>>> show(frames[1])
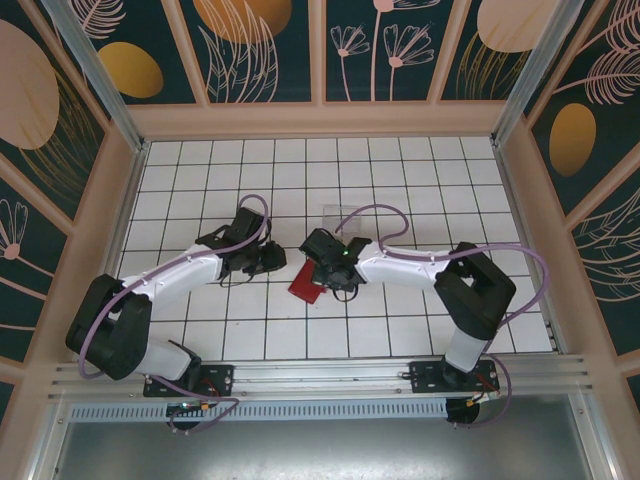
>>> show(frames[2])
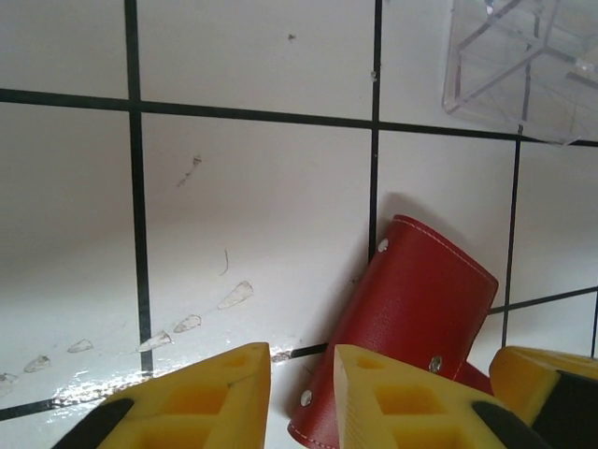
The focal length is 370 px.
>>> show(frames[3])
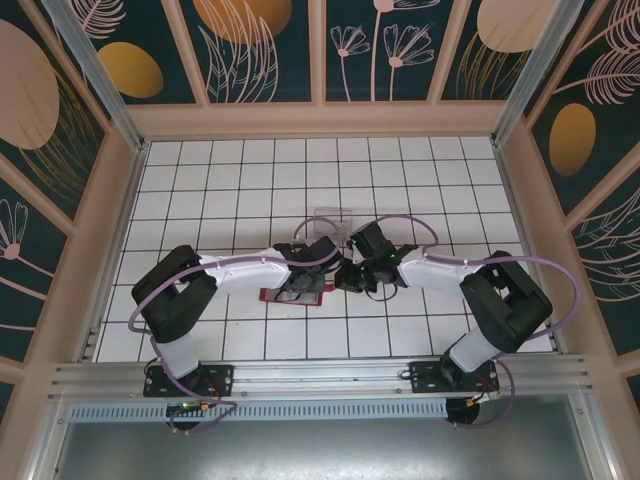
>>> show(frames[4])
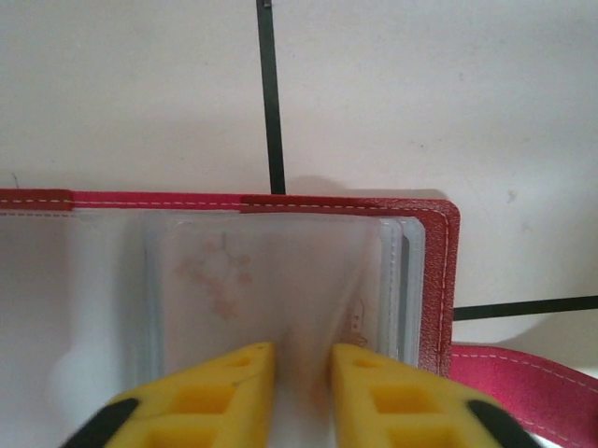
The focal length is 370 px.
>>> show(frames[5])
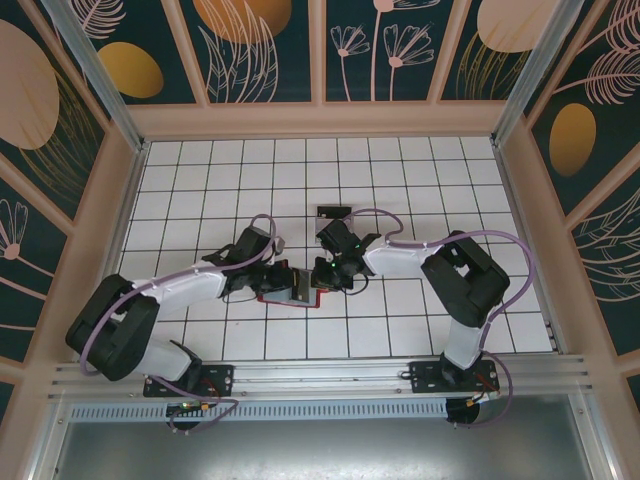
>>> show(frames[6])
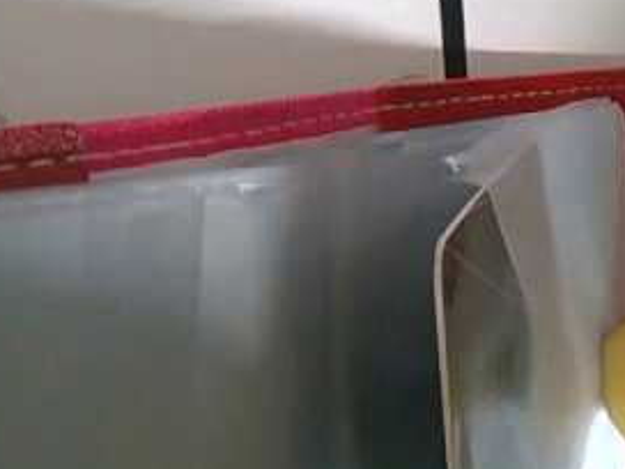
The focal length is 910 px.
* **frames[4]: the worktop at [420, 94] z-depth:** 98 millimeters.
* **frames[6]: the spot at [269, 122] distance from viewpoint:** 114 millimeters.
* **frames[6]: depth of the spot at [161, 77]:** 108 millimeters.
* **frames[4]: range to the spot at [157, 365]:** 91 millimeters.
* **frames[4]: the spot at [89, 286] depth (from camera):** 92 millimeters.
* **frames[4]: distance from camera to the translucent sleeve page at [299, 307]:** 91 millimeters.
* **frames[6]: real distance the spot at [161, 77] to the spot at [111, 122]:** 8 millimeters.
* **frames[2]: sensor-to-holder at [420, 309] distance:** 164 millimeters.
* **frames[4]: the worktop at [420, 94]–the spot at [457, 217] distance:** 34 millimeters.
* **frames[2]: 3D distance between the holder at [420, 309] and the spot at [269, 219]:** 78 millimeters.
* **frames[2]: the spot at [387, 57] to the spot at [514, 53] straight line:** 84 millimeters.
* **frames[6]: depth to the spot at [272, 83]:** 115 millimeters.
